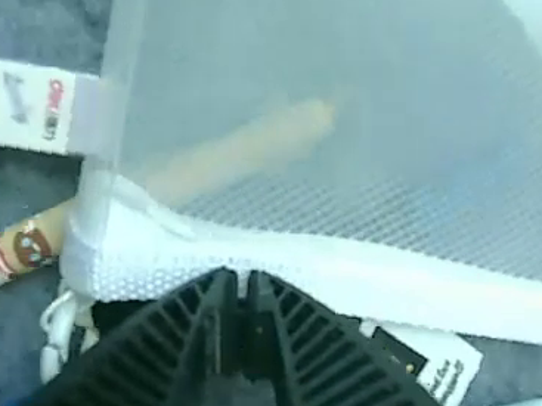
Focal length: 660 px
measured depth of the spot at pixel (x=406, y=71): 5.5 in.
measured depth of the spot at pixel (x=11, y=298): 5.9 in.
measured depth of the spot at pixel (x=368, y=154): 5.4 in.
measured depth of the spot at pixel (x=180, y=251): 5.3 in.
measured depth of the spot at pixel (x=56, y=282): 5.9 in.
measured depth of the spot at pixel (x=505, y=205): 5.8 in.
